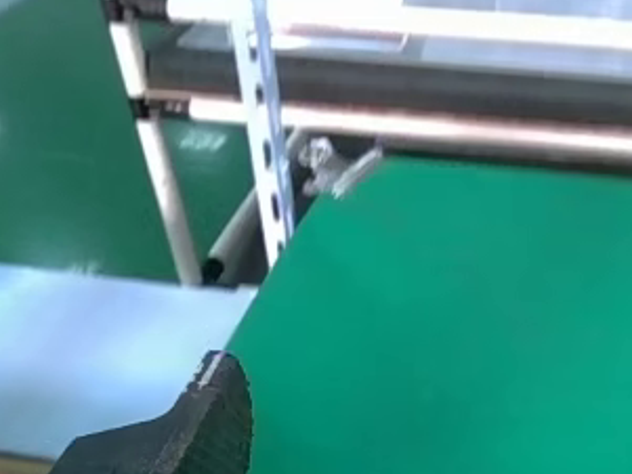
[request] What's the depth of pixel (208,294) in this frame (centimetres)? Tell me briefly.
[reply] The camera's distance to pixel (208,294) comes out to 86.9 cm.
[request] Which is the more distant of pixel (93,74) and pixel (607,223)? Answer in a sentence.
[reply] From the camera's viewpoint, the farther of pixel (93,74) and pixel (607,223) is pixel (93,74).
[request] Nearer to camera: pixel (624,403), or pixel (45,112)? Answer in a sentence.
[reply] Between pixel (624,403) and pixel (45,112), the one more in the foreground is pixel (624,403).
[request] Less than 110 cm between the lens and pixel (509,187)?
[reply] yes
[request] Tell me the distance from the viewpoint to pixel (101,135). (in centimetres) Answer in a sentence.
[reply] In this image, the depth of pixel (101,135) is roughly 254.1 cm.
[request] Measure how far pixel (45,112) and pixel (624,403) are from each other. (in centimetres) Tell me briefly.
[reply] Pixel (45,112) and pixel (624,403) are 235.5 cm apart.
